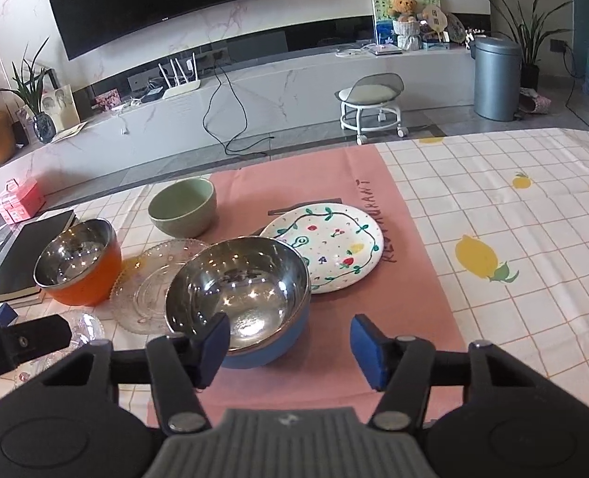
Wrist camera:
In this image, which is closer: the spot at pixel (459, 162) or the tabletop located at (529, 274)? the tabletop located at (529, 274)
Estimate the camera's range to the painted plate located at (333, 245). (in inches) approx. 15.5in
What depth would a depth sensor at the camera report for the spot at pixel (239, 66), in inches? approx. 64.7in
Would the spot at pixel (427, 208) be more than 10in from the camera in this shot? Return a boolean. true
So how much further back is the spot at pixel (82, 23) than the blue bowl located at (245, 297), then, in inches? approx. 38.8in
